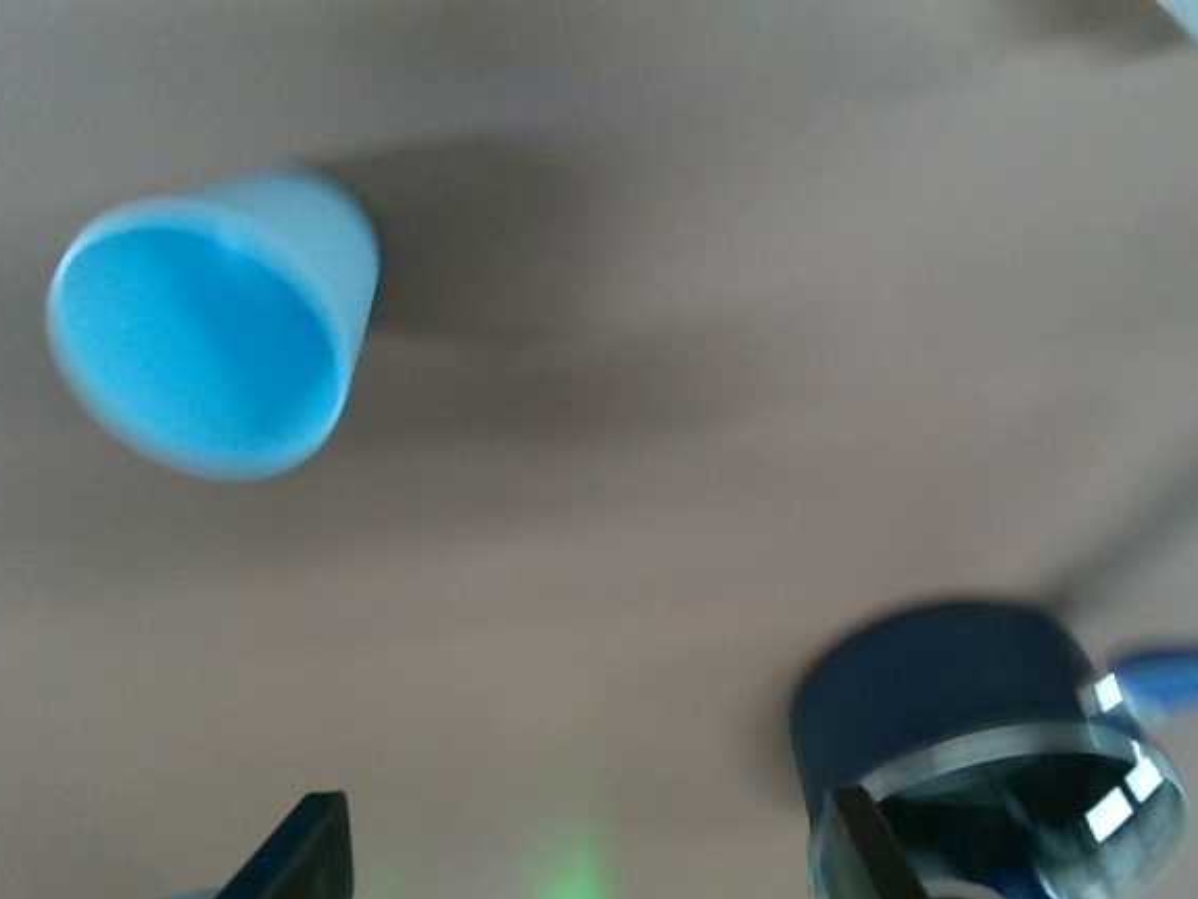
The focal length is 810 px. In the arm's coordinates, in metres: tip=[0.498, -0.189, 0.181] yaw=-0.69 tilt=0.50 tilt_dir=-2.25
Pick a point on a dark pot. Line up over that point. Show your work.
Dark pot: pixel (973, 731)
Spot straight below the gripper: (606, 379)
Offset right in the image: about 0.149 m
Offset up in the image: about -0.127 m
Image right, in the arm's axes = (cos(yaw), sin(yaw)) = (cos(-0.69), sin(-0.69)) = (0.771, -0.637)
Image up, in the arm's axes = (-sin(yaw), cos(yaw)) = (0.637, 0.771)
Move = offset right * image right + offset up * image up = 0.149 * (0.771, -0.637) + (-0.127) * (0.637, 0.771) = (0.034, -0.193) m
Goal = tip + move = (0.498, -0.189) + (0.034, -0.193) = (0.532, -0.382) m
Distance to move = sqrt(0.034^2 + (-0.193)^2) = 0.196 m
Lined up to begin with (within 0.02 m)? 0.196 >= 0.02, so no
